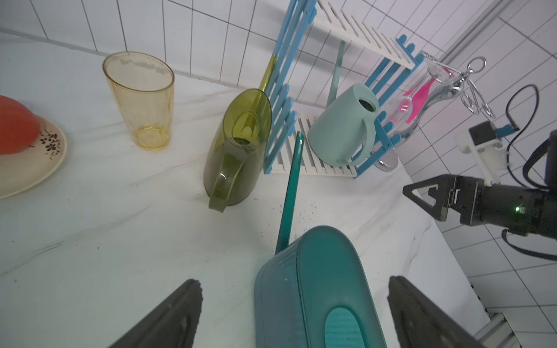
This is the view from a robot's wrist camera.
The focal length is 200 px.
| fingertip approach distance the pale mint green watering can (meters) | 0.389 |
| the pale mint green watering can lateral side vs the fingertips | right |
